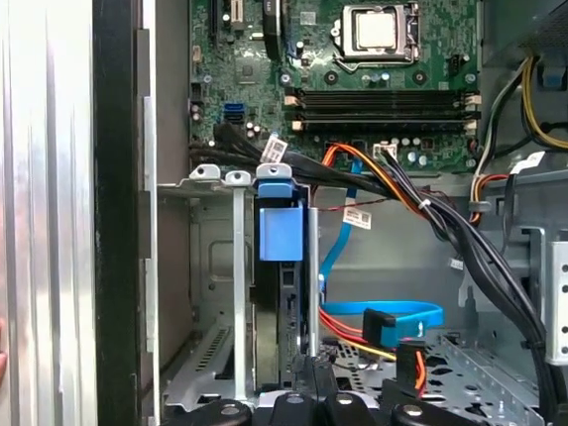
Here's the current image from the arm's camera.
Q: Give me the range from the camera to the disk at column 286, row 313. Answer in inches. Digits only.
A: 7.8
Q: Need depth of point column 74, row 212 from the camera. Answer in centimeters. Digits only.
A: 35.6
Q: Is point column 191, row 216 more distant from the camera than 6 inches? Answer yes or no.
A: yes
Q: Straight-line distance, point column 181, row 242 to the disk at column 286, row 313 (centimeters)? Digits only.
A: 14.9
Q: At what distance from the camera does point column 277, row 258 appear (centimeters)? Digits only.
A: 19.4
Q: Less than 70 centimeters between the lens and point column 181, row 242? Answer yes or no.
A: yes
